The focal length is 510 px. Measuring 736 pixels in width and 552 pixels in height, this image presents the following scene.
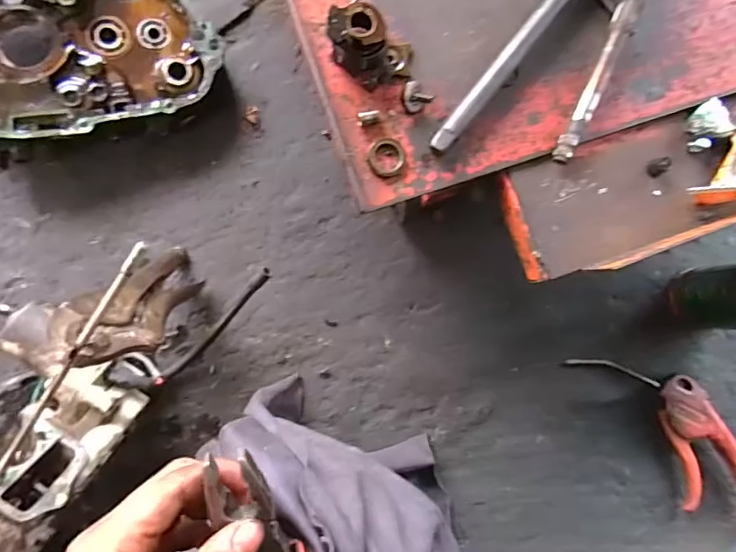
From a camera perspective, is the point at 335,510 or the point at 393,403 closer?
the point at 335,510

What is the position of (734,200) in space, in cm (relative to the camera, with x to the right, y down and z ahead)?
(26.8, -5.6, 38.7)

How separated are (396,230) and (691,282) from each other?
30.5cm

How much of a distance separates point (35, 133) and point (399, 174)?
32.2 centimetres

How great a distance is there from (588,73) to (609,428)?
0.362m

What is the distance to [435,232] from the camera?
52.8 cm

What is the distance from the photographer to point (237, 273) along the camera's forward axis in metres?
0.497

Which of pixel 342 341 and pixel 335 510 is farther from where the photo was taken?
pixel 342 341

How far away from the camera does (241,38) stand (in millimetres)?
512

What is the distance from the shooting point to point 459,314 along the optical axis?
1.748 feet

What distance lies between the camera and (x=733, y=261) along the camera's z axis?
58.8cm

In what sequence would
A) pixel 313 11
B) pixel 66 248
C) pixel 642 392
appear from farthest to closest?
pixel 642 392 > pixel 66 248 > pixel 313 11

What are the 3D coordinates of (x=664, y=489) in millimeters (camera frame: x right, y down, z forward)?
(304, 219, 554)

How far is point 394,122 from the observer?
358mm

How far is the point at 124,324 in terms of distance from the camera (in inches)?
12.71

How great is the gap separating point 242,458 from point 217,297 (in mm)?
273

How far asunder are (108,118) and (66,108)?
0.034 m

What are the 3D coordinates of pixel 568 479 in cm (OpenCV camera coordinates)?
(20.3, 20.8, 54.3)

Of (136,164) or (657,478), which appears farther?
(657,478)

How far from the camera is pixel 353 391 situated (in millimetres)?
511

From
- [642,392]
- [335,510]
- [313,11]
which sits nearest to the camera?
[335,510]

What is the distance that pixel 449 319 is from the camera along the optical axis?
0.532m

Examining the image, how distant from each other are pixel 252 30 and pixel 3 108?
0.811ft
